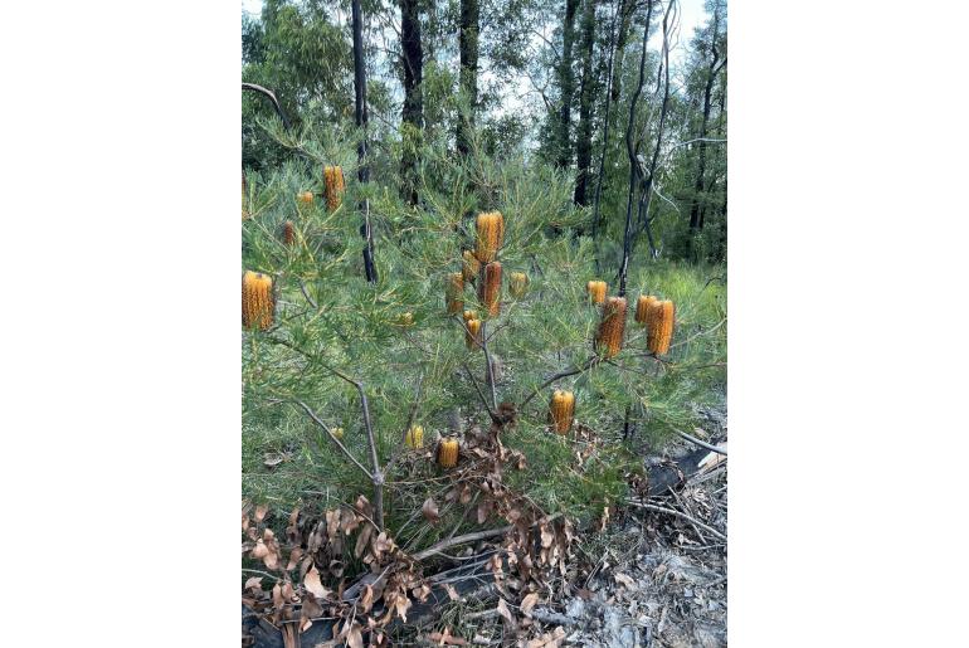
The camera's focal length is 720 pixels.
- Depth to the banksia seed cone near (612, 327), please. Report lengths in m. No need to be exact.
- roughly 1.7 meters
